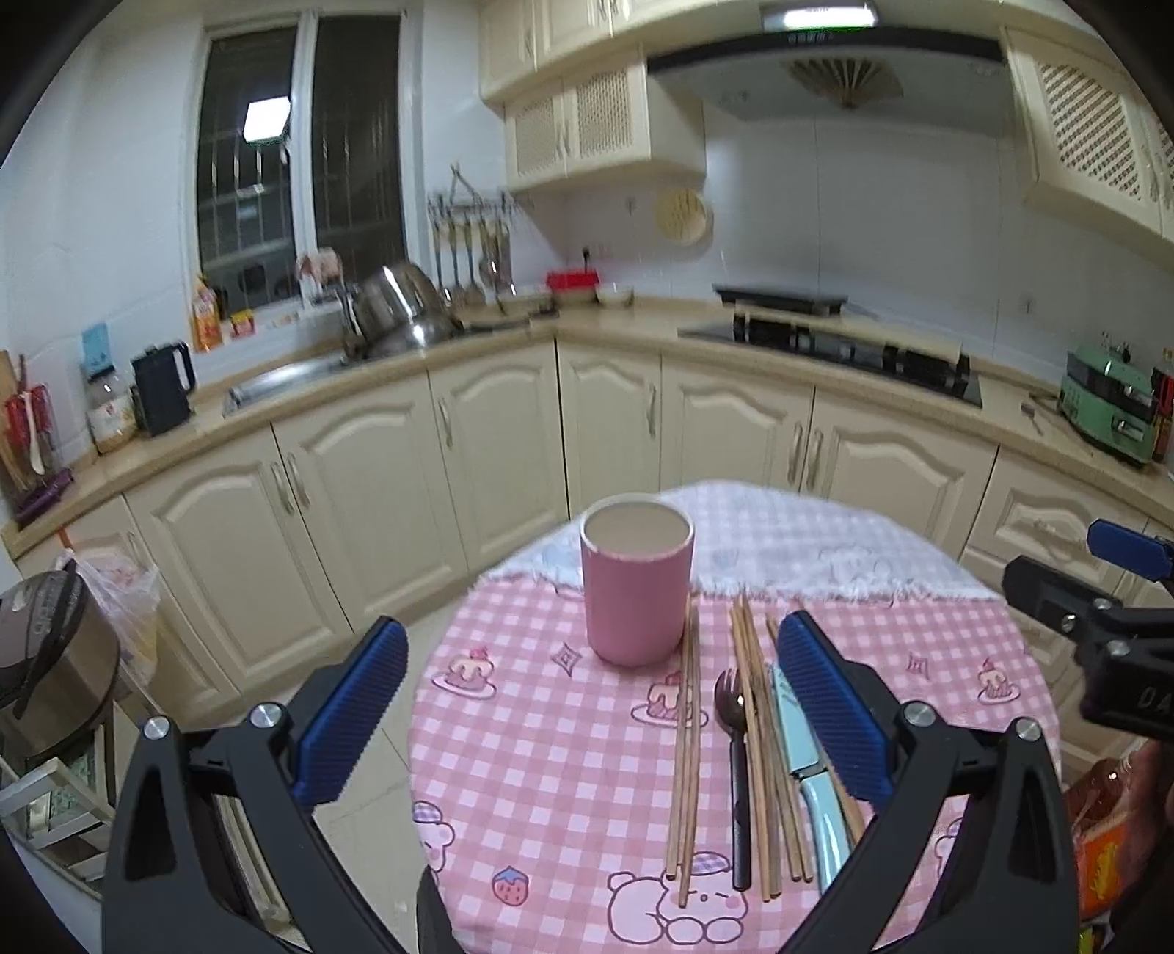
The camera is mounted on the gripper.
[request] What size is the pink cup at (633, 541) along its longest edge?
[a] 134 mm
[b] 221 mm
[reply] a
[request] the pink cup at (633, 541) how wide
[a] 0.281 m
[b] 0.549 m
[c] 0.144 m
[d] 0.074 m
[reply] d
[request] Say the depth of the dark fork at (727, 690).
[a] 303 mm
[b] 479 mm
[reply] a
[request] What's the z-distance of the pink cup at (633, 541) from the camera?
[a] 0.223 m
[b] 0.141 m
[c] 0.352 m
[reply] c
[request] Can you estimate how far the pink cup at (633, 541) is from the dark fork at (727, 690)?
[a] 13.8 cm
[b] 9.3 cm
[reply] a
